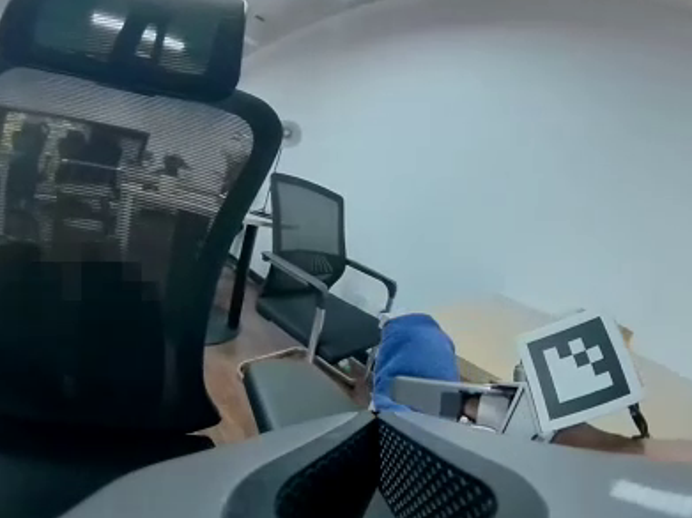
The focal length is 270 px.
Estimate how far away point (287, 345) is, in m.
1.636
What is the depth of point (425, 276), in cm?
147.6
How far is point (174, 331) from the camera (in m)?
0.328
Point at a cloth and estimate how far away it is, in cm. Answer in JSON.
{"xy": [413, 349], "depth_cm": 24.7}
